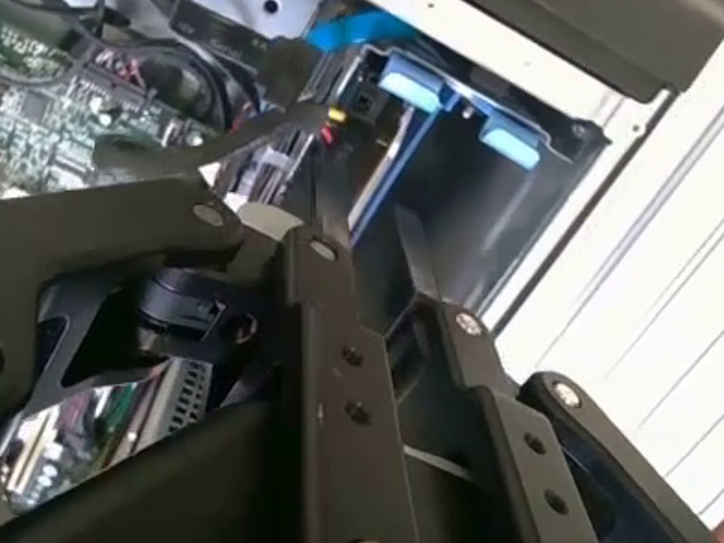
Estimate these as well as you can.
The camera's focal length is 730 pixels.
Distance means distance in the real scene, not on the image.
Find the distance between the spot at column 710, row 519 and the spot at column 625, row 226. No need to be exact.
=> I'd say 9 in.
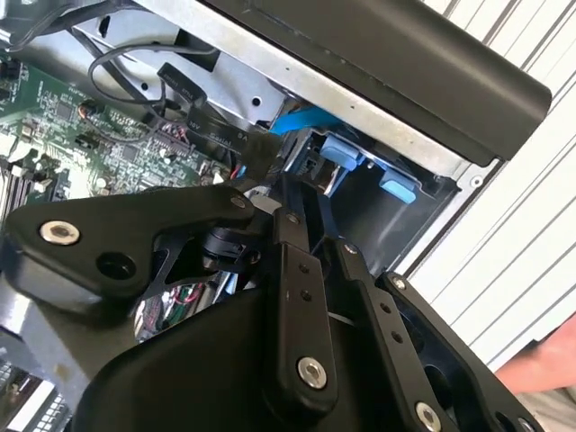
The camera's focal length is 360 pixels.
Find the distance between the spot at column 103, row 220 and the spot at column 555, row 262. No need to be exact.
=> I'd say 16 in.
